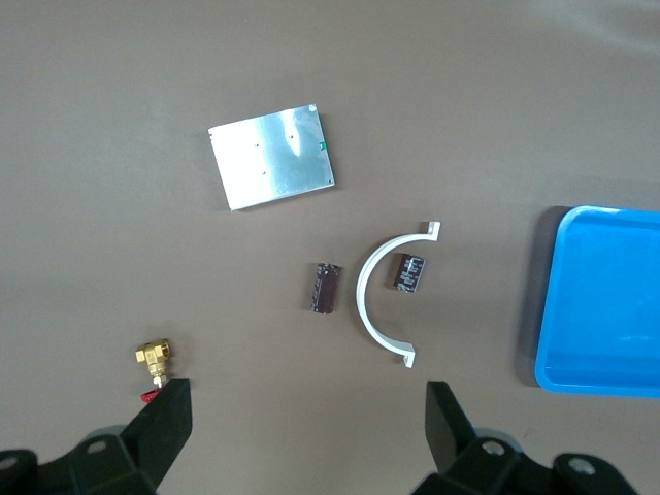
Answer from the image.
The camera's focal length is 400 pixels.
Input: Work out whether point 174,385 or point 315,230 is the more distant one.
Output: Point 315,230
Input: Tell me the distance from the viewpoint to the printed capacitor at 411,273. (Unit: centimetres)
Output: 51.8 centimeters
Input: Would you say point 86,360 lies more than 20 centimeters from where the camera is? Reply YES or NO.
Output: YES
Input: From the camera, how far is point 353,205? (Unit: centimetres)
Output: 53.1 centimeters
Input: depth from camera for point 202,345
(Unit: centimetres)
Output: 53.6 centimeters
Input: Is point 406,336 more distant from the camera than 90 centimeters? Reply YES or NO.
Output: NO
